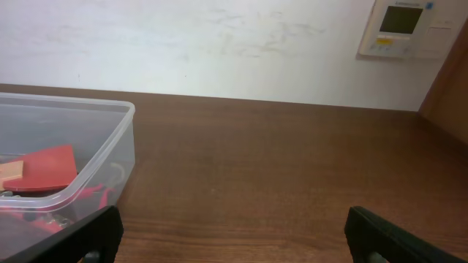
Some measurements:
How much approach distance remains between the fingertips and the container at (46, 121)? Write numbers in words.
twenty-four centimetres
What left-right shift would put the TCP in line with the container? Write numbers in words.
left: twenty-seven centimetres
